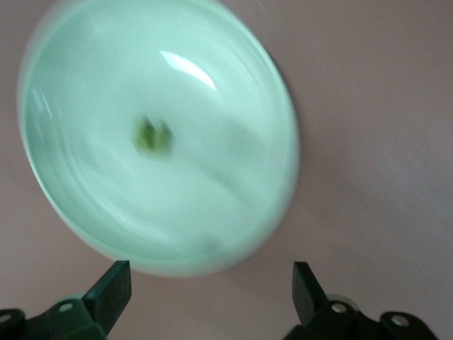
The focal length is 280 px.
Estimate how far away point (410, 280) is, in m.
0.212
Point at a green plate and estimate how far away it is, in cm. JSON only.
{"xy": [158, 118], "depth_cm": 20.0}
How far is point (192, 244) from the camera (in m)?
0.220
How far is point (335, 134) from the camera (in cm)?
18.8
